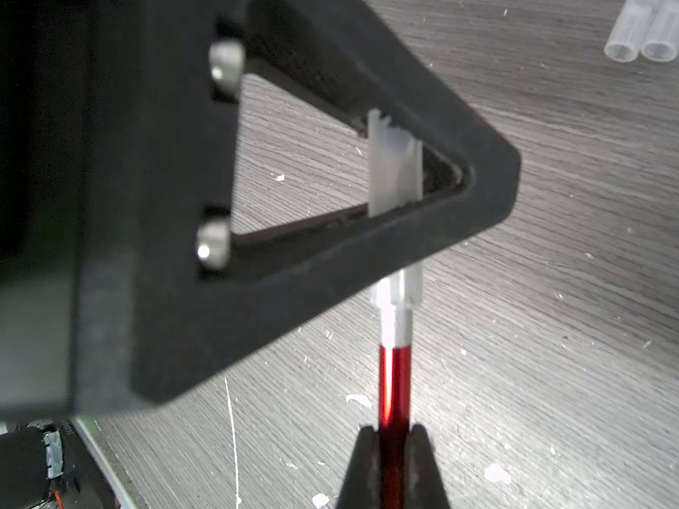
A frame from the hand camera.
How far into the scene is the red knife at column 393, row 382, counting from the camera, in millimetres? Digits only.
84
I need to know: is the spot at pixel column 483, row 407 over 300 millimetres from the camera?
Nope
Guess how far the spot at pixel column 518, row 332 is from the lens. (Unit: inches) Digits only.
6.5
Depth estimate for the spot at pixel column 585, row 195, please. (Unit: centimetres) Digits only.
14.7
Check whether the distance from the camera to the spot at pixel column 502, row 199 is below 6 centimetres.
Nope
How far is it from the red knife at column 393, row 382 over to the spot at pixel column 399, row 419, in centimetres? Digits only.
0.8
